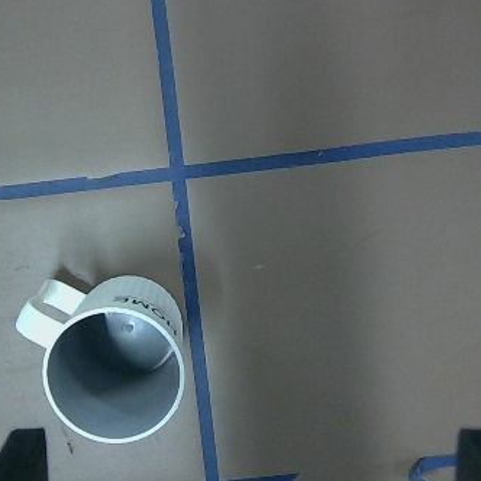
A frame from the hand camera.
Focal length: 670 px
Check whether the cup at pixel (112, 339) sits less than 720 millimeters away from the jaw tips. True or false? True
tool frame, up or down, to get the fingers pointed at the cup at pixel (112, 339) Down
